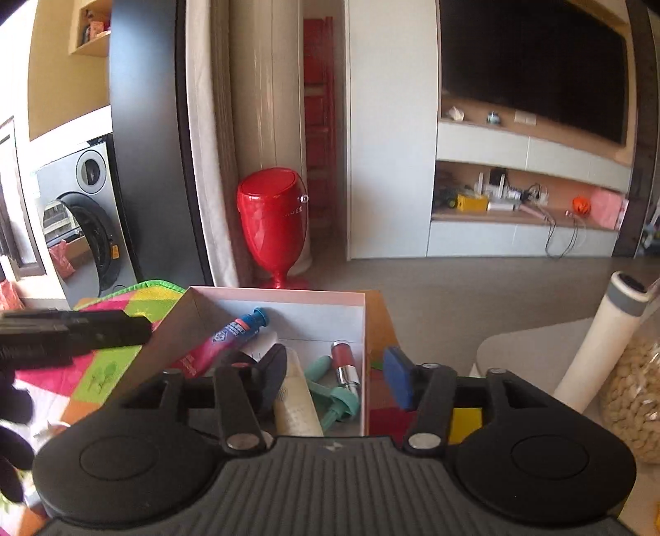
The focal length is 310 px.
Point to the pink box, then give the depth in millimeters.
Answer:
(288, 295), 309 millimeters

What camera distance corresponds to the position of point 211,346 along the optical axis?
272mm

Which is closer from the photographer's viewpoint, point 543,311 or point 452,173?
point 543,311

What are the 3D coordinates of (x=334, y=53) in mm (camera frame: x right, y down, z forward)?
(2, -1210, 1340)

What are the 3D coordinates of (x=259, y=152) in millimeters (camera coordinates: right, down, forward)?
(-324, -545, 1234)

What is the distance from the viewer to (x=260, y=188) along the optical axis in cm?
102.8

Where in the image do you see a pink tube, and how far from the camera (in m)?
(225,339), 0.277 m

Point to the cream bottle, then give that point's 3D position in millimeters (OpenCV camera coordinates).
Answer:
(295,398), at (-29, 90, 218)

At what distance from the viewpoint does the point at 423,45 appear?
1104mm

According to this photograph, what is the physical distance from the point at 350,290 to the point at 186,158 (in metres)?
0.927

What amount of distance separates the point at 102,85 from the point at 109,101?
33.63 inches

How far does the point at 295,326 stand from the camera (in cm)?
32.3

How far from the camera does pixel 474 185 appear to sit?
5.737 feet

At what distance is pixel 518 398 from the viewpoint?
0.240 feet

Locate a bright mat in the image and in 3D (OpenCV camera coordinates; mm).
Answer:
(156,299), at (-262, 32, 403)

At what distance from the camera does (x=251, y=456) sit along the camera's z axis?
0.053 m

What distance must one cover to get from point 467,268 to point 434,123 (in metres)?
0.800

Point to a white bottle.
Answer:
[606,337]

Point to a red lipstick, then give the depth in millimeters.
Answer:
(344, 363), 280 millimeters

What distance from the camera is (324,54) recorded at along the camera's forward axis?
4.481 ft

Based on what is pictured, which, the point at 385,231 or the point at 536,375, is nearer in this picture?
the point at 536,375

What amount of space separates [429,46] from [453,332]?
1.332 m
